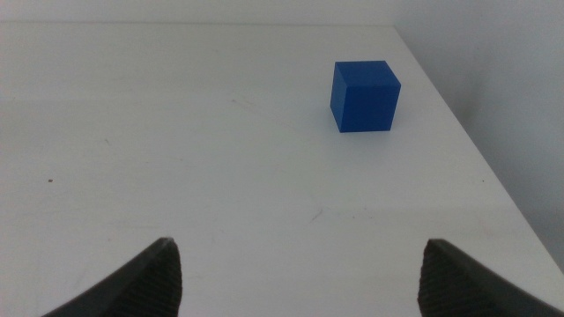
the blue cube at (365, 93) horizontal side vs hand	right
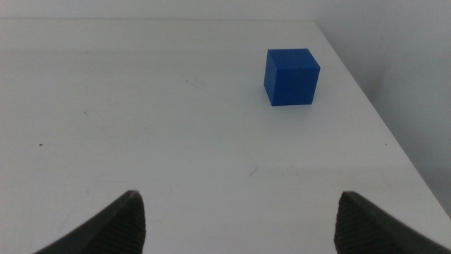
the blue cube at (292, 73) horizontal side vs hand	right
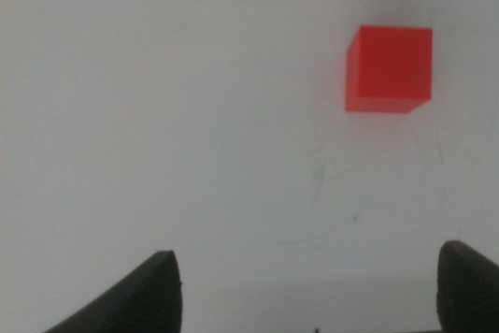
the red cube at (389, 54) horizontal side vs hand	right
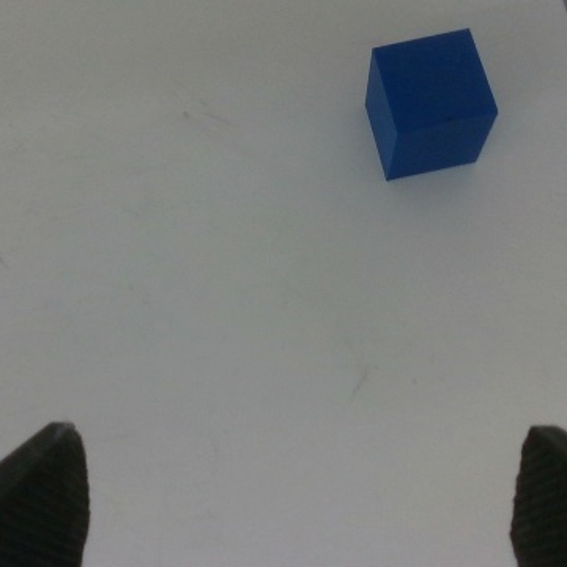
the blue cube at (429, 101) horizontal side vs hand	right
